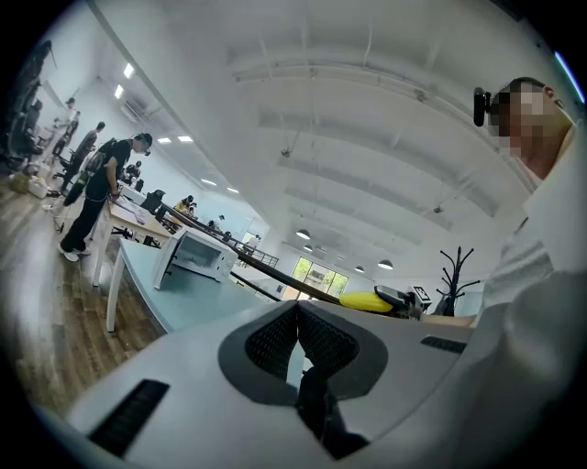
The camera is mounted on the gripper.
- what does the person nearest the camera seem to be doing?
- probably using a hand-held gripper at a table
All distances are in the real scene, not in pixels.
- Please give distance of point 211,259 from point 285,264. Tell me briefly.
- My estimate is 5.55 m.
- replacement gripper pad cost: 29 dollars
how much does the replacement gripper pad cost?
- the replacement gripper pad costs 29 dollars.
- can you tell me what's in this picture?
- it's a fisheye view from a gripper in a bright room, with a white microwave-like box on a table, a person wearing a head-mounted device close by on the right, and more people standing at tables on the left.
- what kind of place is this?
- it's a big open indoor workspace with white walls, a wood-look floor and several tables.
